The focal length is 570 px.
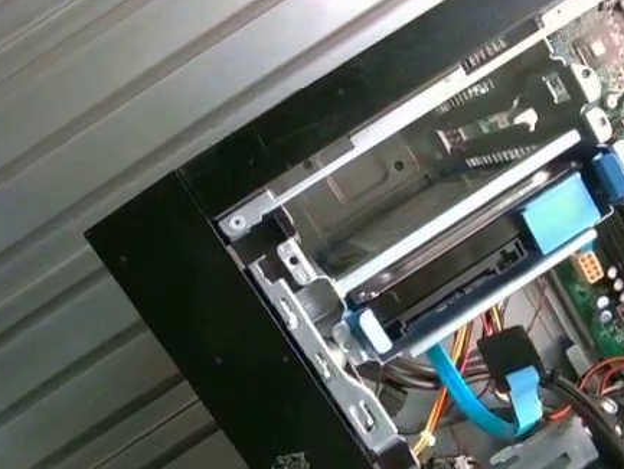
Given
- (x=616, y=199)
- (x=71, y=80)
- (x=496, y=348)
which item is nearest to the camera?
(x=496, y=348)

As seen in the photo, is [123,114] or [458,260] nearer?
[458,260]

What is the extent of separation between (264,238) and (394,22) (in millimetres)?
221

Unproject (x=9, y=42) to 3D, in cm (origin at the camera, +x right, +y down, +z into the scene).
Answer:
(-17.4, -11.0, 33.6)

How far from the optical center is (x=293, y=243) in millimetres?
199

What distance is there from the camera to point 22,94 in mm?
338

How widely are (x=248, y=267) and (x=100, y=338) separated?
20.3 cm

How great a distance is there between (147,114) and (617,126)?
0.949ft

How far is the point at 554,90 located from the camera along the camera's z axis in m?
0.219

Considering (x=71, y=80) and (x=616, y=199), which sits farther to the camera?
(x=71, y=80)

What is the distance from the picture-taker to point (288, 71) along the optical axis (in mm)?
351

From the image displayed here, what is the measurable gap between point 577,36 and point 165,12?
0.814ft

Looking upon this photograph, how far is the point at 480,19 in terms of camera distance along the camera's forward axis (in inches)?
7.26

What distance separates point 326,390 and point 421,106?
10.1cm

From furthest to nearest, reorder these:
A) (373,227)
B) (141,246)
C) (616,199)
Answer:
(373,227), (616,199), (141,246)

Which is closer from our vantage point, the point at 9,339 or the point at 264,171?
the point at 264,171

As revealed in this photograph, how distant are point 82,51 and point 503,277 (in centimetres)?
27.0

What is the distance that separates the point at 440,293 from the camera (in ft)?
0.689

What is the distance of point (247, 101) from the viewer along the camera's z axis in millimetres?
349

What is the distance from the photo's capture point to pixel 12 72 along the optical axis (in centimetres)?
33.7

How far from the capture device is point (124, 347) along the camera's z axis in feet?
1.158

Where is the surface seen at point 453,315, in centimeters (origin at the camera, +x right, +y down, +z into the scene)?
(5.4, 3.1, 21.5)

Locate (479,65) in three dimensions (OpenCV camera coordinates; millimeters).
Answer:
(56, -56, 191)
